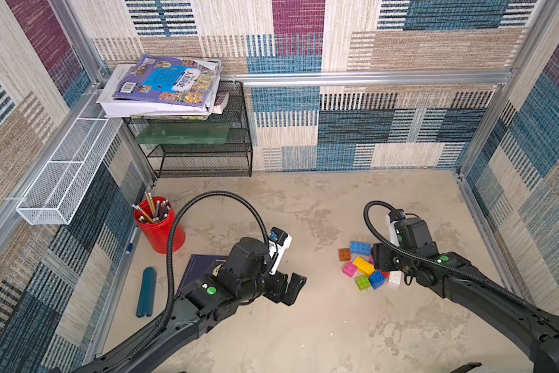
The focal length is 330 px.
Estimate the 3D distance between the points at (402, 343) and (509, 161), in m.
0.65
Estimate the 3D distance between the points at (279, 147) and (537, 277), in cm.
88.1
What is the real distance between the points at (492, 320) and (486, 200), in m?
0.66
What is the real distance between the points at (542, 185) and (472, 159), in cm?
34.7
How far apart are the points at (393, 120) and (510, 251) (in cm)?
55.8
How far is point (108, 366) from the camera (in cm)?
43.7
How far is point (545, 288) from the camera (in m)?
0.88
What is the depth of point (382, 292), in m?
0.94
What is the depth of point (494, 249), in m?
1.08
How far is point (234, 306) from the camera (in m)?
0.57
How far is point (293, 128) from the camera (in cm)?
113.0
